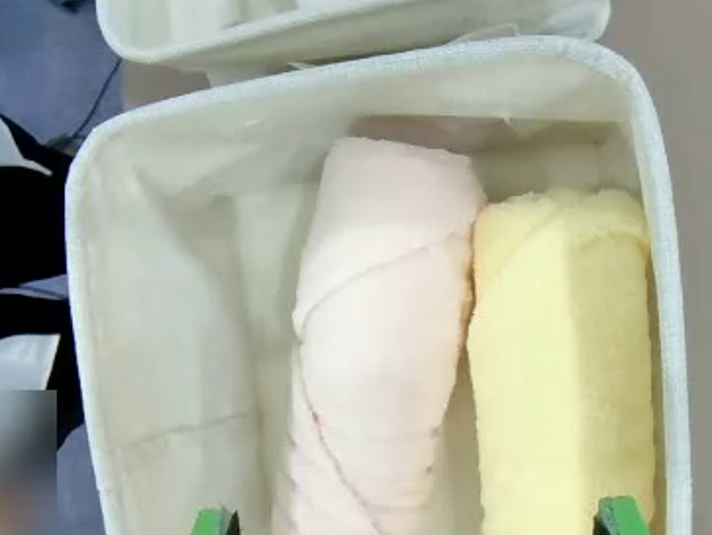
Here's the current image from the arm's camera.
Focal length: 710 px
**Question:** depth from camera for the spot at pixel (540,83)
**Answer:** Roughly 24.0 cm from the viewpoint.

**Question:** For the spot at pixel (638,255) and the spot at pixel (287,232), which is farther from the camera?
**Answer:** It's the spot at pixel (287,232).

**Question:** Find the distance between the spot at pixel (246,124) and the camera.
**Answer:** 27.9 cm from the camera.

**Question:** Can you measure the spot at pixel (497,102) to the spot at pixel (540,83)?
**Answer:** Looks like 2.5 cm.

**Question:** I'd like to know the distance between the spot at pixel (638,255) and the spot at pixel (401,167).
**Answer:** Around 9.8 cm, point to point.

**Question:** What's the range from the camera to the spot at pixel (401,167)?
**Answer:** Depth: 28.1 cm.

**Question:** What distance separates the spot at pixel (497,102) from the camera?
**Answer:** Somewhere near 26.2 cm.

